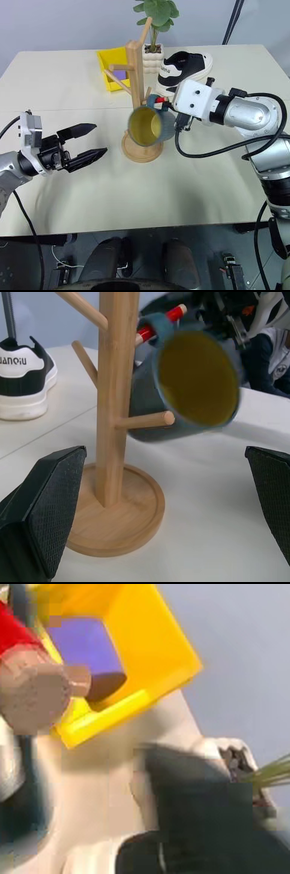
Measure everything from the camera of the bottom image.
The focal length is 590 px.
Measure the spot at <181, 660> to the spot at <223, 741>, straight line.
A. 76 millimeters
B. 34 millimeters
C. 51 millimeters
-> A
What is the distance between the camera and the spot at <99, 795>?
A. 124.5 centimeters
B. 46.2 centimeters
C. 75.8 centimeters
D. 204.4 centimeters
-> B
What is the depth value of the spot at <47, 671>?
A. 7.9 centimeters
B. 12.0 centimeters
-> A
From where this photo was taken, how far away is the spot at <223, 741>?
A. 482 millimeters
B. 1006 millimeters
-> A
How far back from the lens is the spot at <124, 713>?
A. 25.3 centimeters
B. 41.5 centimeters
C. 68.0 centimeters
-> B
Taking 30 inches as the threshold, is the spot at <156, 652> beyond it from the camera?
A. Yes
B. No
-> B
